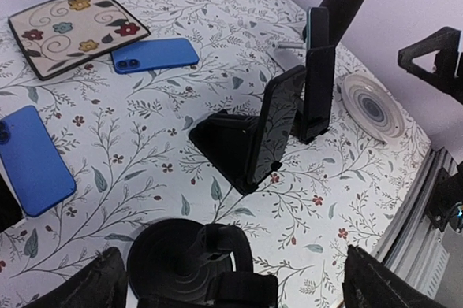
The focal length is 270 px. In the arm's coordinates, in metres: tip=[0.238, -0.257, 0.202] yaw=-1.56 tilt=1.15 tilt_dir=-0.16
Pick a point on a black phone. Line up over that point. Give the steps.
Black phone: at (5, 208)
Where the gripper would land: (235, 265)
Gap right in the picture ~ -0.181 m
Gap up in the picture ~ 0.040 m
Picture right, in the arm's axes = (cos(yaw), sin(yaw)) = (cos(-1.56), sin(-1.56)) = (0.011, -1.000)
Picture up, in the arm's axes = (-sin(yaw), cos(yaw)) = (1.000, 0.011)
Move = gap right * picture right + gap up * picture up = -0.181 * (0.011, -1.000) + 0.040 * (1.000, 0.011) = (0.038, 0.181) m
Goal = tip + move = (0.238, -0.257) + (0.038, 0.181) = (0.276, -0.076) m
Length of the move = sqrt(0.038**2 + 0.181**2) = 0.185 m
Lined up to begin with (within 0.02 m)? 0.185 >= 0.02, so no
